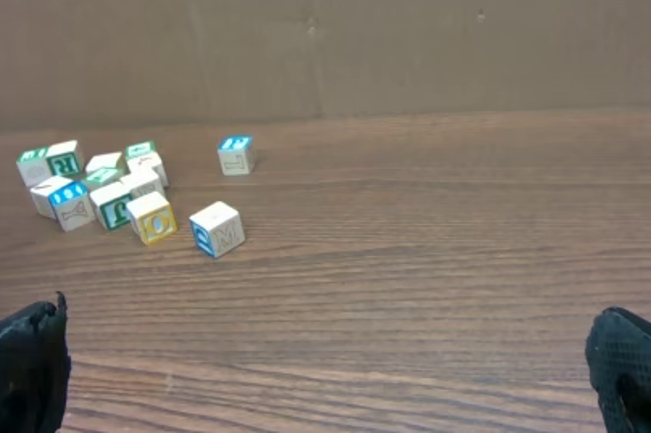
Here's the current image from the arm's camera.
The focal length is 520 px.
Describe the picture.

A cluster of white letter blocks with colored faces sits on the left of a brown wood-grain table, with two more blocks set slightly apart and dark gripper fingers at the lower edges.

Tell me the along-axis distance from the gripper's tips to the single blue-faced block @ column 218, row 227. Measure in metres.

0.275 m

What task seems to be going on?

Picking up or sorting letter blocks

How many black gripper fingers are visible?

There are two black gripper fingers visible.

